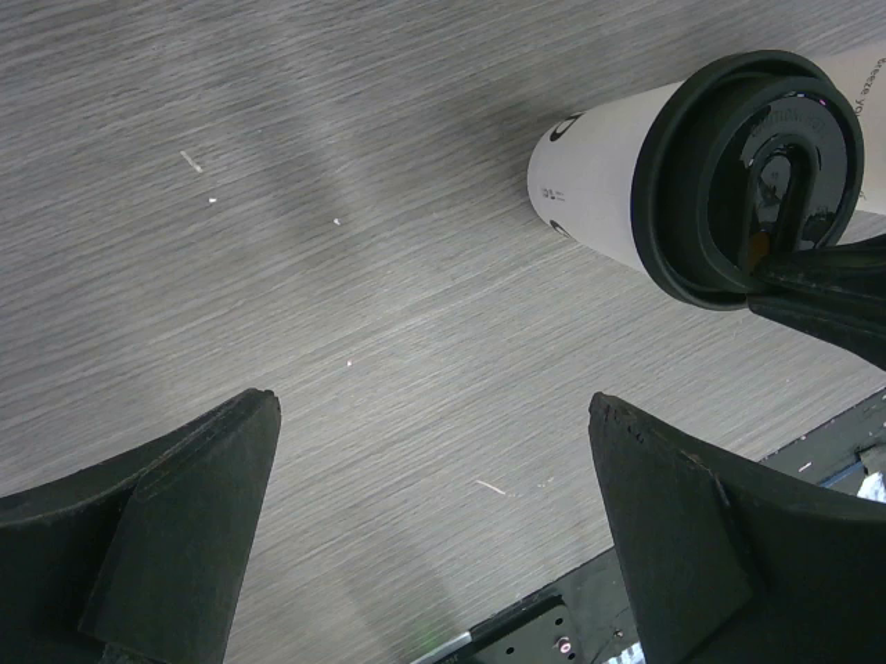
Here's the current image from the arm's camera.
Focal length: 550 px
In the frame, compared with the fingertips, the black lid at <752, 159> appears higher.
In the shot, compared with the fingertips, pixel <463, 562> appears lower.
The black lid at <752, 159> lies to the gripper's right.
